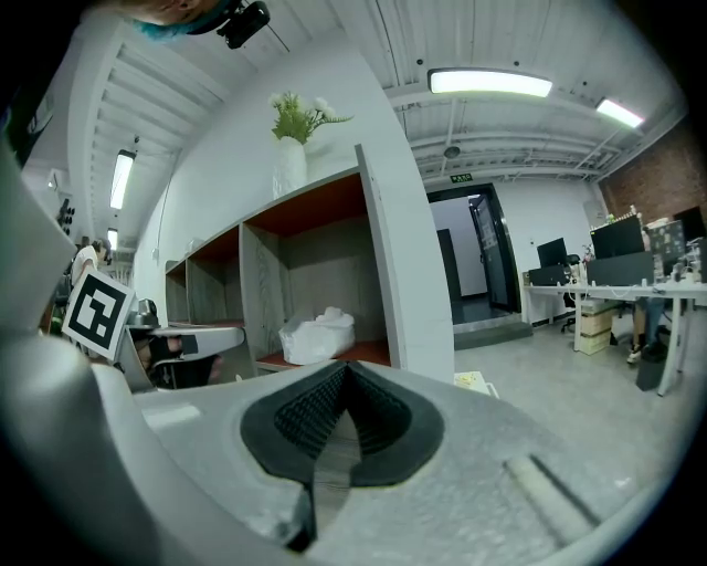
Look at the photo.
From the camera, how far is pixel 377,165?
32.8 cm

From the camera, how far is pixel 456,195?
276.3 cm

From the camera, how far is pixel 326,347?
24.2 cm

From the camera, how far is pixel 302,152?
30.0 cm

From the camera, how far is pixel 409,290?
30.2 cm

